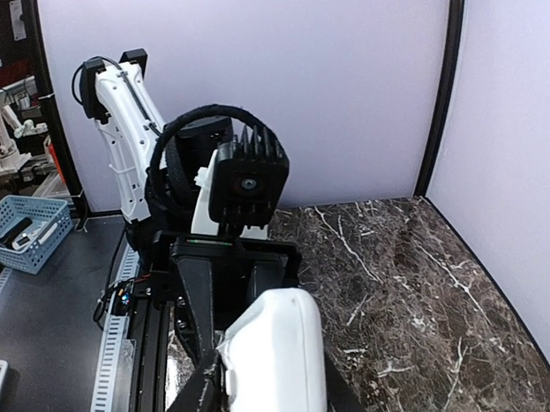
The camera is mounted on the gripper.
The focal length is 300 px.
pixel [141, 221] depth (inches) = 19.8
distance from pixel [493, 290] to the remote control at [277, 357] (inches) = 27.9
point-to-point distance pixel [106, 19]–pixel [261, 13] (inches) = 13.2
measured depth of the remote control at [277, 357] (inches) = 2.6
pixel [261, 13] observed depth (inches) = 21.9
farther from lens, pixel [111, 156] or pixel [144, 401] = pixel [111, 156]
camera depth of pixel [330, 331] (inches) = 19.6
